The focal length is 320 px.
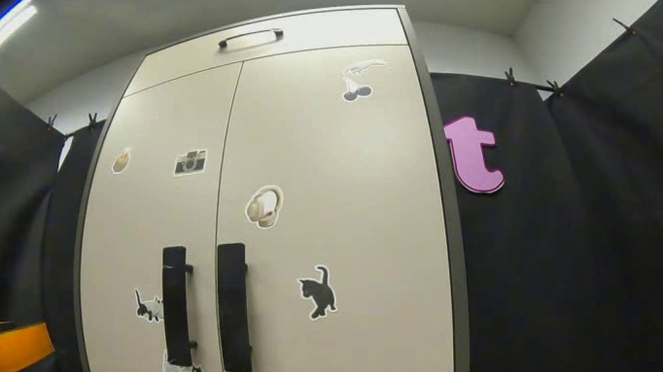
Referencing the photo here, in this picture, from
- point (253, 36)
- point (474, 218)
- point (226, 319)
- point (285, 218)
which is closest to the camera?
point (226, 319)

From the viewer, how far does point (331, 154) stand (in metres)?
0.357

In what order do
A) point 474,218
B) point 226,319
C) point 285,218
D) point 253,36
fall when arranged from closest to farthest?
1. point 226,319
2. point 285,218
3. point 253,36
4. point 474,218

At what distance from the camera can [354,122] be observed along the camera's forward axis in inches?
14.64

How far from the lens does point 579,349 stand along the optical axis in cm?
49.0

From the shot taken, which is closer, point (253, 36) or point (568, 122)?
point (253, 36)

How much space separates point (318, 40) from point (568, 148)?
814mm

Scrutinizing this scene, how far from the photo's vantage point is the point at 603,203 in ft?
1.951

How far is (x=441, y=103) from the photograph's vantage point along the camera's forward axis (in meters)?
0.892

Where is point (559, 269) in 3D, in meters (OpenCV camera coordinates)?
(0.584, 0.208, 0.604)

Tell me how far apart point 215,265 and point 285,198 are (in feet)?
0.385

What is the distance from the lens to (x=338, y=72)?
411 millimetres

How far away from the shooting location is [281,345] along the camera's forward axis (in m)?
0.280

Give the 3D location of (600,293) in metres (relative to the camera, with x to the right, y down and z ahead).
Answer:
(0.702, 0.267, 0.527)

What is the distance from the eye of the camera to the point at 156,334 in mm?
297

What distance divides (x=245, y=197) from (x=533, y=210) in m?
0.717

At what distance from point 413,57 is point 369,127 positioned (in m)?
0.163

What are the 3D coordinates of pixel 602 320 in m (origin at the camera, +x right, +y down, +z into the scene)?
(0.700, 0.338, 0.488)

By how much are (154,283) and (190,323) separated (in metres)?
0.078

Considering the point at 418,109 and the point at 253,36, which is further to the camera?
the point at 253,36

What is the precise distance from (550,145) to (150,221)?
1004 millimetres

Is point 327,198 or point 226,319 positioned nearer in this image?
point 226,319

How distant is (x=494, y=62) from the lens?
1.518 m
